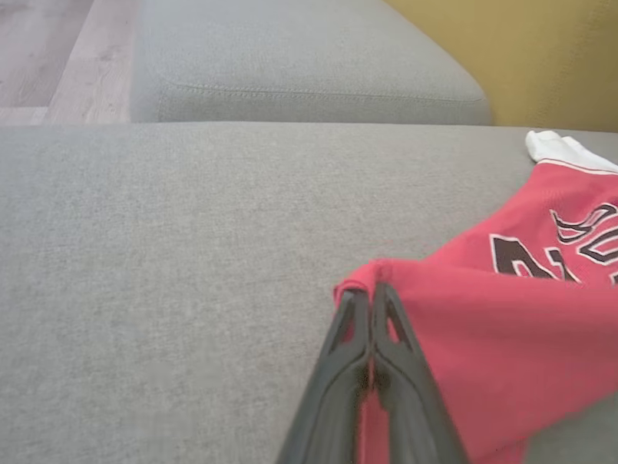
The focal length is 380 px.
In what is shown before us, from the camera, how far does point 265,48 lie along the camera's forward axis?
56.0 cm

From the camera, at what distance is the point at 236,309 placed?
0.20 metres

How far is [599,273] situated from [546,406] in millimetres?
136

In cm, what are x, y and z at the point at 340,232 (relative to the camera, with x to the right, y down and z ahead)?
(2.2, 0.0, 25.4)

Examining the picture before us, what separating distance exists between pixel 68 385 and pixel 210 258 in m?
0.09

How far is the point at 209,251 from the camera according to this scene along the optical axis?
23.4cm

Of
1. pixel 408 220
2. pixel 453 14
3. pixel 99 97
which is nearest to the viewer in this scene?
pixel 408 220

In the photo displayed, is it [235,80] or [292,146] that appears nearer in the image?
[292,146]

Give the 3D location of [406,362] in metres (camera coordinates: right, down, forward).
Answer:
(0.020, 0.026, 0.072)

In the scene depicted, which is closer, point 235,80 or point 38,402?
point 38,402

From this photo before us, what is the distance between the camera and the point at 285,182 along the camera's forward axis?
0.29 meters

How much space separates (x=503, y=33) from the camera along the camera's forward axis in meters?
0.65

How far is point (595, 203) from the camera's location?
27.7cm

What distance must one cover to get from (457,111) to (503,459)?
1.867 ft

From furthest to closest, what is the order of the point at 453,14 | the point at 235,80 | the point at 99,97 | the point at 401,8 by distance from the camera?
the point at 99,97
the point at 401,8
the point at 453,14
the point at 235,80

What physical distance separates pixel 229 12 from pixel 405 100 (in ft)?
1.05

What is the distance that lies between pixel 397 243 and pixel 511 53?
58.0 cm

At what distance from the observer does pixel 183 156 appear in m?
0.32

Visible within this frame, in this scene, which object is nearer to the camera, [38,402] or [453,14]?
[38,402]

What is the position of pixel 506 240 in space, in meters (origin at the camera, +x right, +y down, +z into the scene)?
(0.127, 0.005, 0.227)

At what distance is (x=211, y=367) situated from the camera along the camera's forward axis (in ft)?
0.59

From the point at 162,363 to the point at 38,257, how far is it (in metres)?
0.10

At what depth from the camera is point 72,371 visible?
176mm
